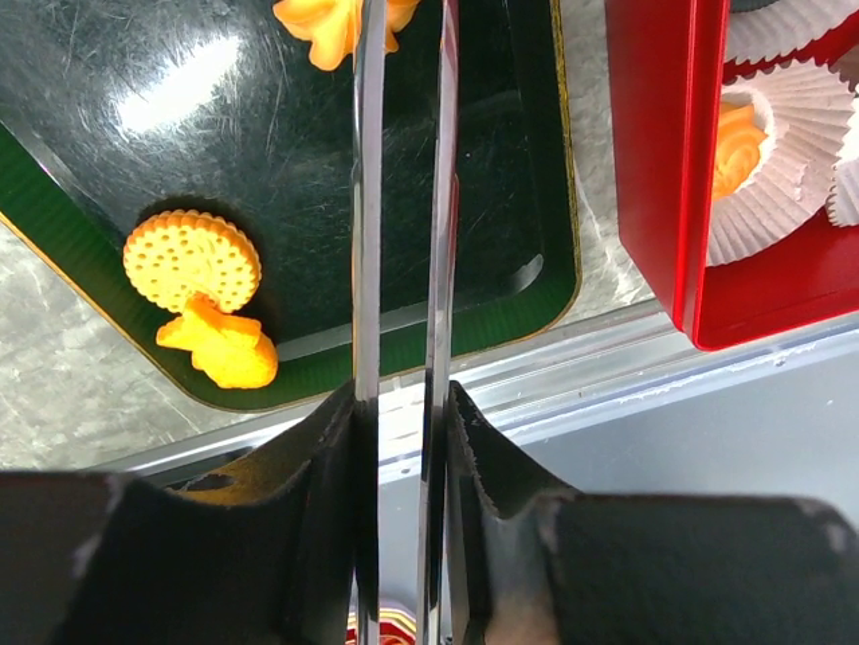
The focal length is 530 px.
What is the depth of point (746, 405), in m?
0.349
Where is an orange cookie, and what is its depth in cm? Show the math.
Pixel: (183, 254)
Edge pixels: (124, 261), (259, 261)
Apparent span = 259 - 124 = 135 px
Actual span ≈ 4.8 cm
Distance = focal length * actual span / apparent span = 530 * 4.8 / 135 = 18.8 cm
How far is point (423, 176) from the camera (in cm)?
19.8
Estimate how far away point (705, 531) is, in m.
0.032
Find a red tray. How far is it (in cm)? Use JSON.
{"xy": [666, 46], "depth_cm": 13.5}
